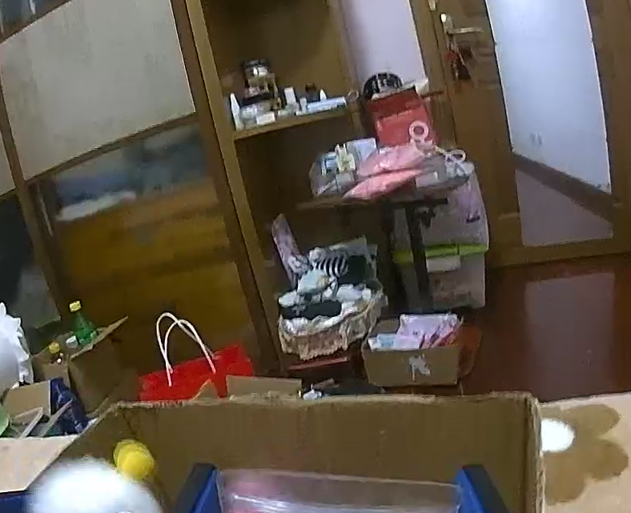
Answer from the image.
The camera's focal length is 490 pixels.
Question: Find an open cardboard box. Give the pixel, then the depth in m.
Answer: <325, 418>, 0.22 metres

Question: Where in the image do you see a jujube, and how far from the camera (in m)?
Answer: This photo doesn't show any jujube.

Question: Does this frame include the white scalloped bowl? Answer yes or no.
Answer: No.

